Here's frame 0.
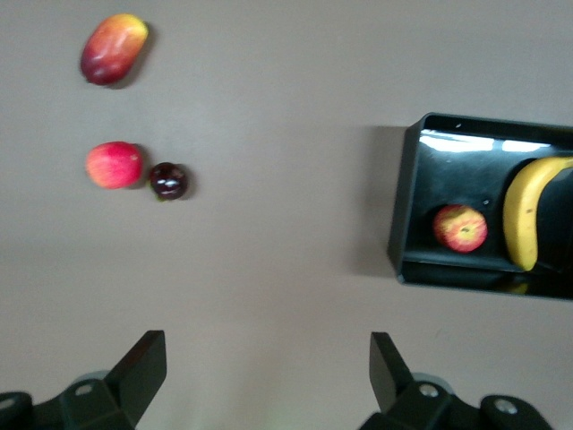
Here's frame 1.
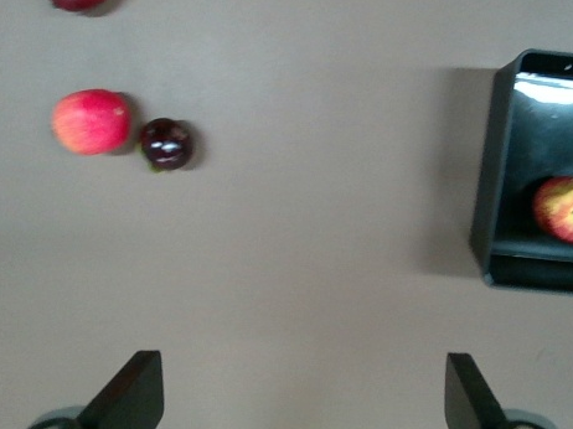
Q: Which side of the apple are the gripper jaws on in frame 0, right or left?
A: left
